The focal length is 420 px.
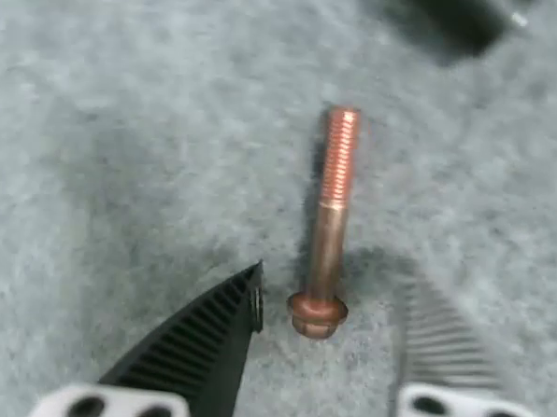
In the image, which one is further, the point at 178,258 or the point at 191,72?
the point at 178,258

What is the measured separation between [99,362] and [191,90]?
0.137 metres

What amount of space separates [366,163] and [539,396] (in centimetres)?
9.3

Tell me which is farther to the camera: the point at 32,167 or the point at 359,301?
the point at 32,167

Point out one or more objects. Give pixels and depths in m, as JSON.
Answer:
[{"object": "copper bolt", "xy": [327, 224], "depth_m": 0.134}]

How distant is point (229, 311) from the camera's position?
111 mm

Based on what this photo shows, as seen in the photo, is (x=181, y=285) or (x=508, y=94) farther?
(x=181, y=285)

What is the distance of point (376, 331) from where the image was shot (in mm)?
146

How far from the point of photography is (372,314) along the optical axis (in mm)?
144

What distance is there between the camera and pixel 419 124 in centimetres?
12.1

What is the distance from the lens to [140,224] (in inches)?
6.53

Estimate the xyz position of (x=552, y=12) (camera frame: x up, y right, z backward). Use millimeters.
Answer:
(48, 67, -103)

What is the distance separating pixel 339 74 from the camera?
12.4 centimetres

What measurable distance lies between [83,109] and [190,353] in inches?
4.32

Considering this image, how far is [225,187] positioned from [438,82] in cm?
7.6

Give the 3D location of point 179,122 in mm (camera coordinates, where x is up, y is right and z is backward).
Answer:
(30, -34, -147)

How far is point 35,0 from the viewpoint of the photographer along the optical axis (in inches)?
5.97

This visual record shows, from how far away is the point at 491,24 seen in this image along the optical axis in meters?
0.097
